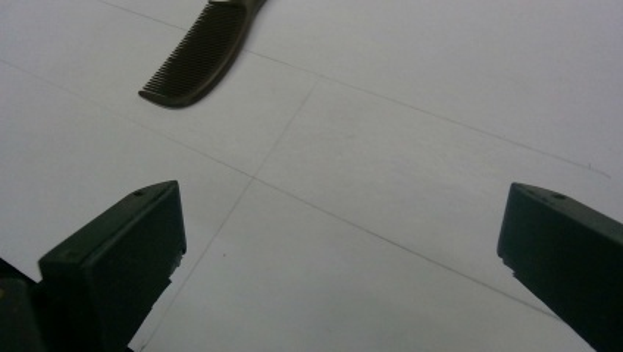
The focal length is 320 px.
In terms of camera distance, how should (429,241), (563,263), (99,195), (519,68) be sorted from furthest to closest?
1. (519,68)
2. (99,195)
3. (429,241)
4. (563,263)

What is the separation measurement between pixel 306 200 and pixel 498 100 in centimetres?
14.7

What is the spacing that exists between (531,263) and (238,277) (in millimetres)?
136

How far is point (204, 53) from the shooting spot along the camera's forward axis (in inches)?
9.55

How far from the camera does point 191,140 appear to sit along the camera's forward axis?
214 millimetres

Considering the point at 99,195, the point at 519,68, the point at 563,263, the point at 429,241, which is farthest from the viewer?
the point at 519,68

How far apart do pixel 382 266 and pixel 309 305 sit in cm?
4.4

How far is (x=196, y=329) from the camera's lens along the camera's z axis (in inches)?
6.39

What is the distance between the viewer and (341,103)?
8.70 inches

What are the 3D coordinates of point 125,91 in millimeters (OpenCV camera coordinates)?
(-139, -63, 238)

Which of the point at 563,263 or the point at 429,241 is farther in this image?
the point at 429,241

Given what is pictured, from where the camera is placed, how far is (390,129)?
0.209m

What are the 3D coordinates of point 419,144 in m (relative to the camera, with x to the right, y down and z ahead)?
(0.069, -0.020, 0.202)

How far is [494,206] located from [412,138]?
0.203 ft

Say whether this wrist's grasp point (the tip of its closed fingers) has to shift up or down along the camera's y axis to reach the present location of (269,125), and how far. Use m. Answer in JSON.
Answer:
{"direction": "up", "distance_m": 0.041}

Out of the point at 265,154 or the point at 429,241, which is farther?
the point at 265,154

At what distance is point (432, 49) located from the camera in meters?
0.238

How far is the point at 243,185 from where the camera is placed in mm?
197

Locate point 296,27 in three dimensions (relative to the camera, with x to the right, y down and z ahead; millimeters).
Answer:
(-12, -121, 258)

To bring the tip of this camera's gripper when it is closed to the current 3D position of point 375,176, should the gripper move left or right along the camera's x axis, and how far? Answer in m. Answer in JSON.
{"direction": "right", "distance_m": 0.030}

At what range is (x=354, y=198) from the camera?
0.189m

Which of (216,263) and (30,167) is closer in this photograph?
(216,263)

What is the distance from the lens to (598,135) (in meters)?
0.197

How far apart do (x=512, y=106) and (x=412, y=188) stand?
0.094 m

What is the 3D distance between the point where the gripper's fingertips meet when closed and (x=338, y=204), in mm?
77

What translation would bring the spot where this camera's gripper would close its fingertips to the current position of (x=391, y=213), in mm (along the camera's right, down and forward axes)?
(37, 15, 71)

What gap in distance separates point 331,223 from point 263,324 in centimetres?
6.4
